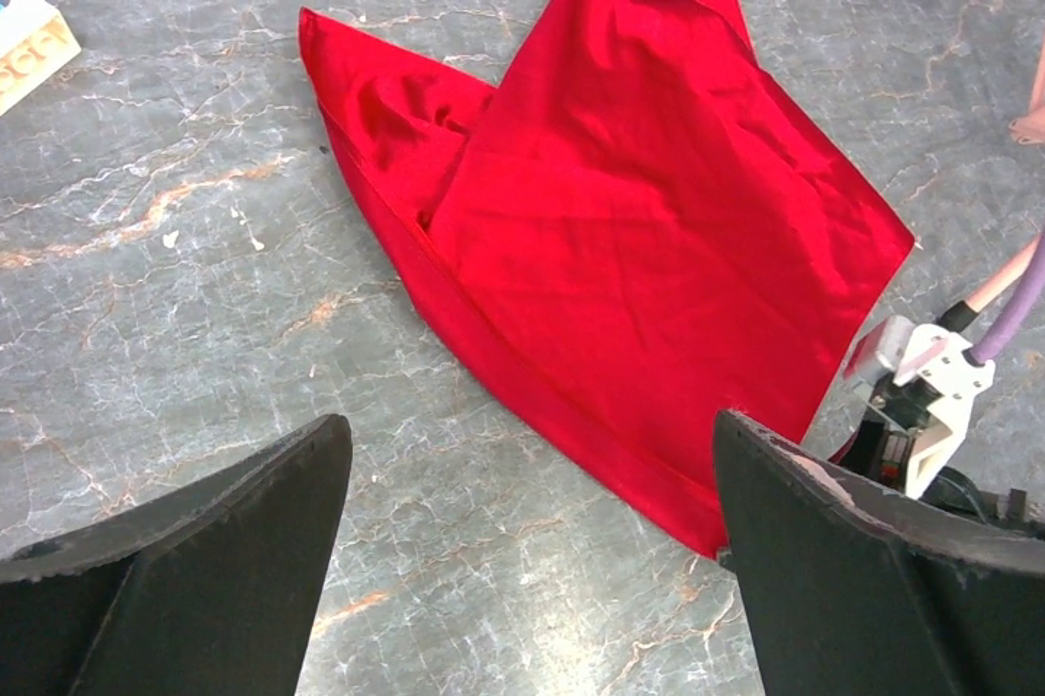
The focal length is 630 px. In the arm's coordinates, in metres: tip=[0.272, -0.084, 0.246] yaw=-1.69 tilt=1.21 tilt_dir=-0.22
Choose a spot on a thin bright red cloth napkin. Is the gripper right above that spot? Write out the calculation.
Thin bright red cloth napkin: pixel (643, 245)
Spot straight below the gripper: (427, 504)
Error right in the image ≈ 0.146 m
Error up in the image ≈ 0.184 m
Image right, in the arm's axes = (cos(yaw), sin(yaw)) = (cos(-1.69), sin(-1.69)) = (-0.119, -0.993)
Image up, in the arm's axes = (-sin(yaw), cos(yaw)) = (0.993, -0.119)
Move = error right · image right + error up · image up = 0.146 · (-0.119, -0.993) + 0.184 · (0.993, -0.119) = (0.165, -0.167) m
Target = tip + move = (0.272, -0.084) + (0.165, -0.167) = (0.437, -0.251) m
Length of the move = √(0.165² + (-0.167)²) = 0.235 m
Lined up (within 0.02 m)? 0.235 ≥ 0.02, so no
